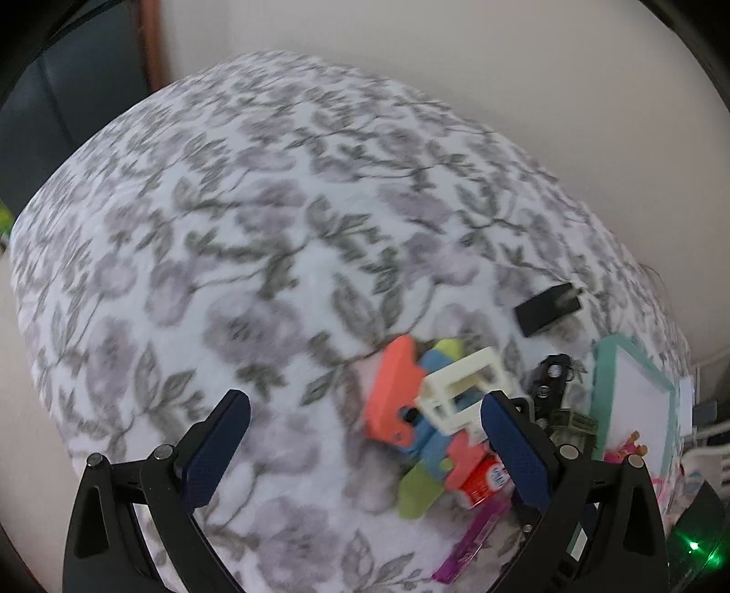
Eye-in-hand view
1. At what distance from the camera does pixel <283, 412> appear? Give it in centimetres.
Estimated at 17 cm.
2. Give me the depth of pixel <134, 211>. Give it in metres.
I'd say 0.21 m.
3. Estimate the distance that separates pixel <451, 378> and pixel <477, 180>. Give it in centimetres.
roughly 26 cm
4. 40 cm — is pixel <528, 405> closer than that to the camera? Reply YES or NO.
YES
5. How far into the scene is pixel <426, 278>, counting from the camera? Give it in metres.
Looks like 0.23 m.
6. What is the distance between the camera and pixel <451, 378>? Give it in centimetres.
Depth: 15 cm.
